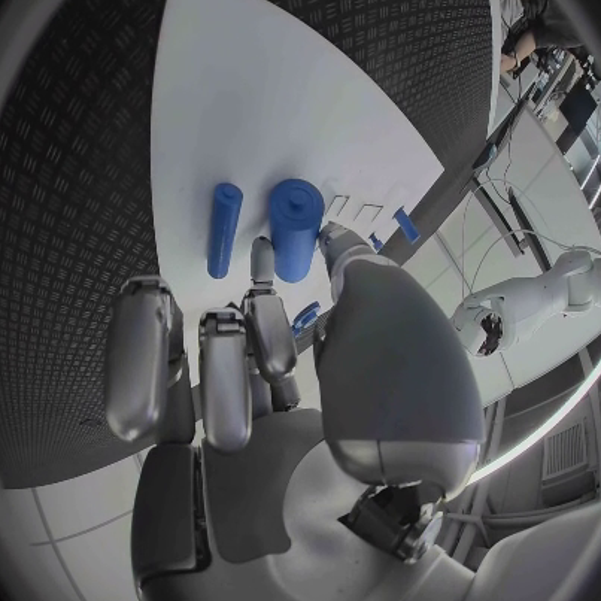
Prompt: Find the distance between the blue cylinders @ (294, 228) and point (430, 255).
Response: Roughly 69.0 inches.

Prompt: Depth order question: does the blue cylinders @ (294, 228) come after point (279, 93) going away from the camera? (Y/N)
Response: Y.

Prompt: what depth is point (446, 284) at
Response: That's 55.0 inches.

Prompt: Now determine: point (296, 176) or point (466, 273), which is farther from the camera?
Response: Point (466, 273) is the more distant one.

Prompt: Verify: point (430, 255) has smaller depth from the camera than point (193, 175). (Y/N)
Response: N.

Prompt: Camera distance of point (437, 96)?
Response: Maybe 4.7 inches.

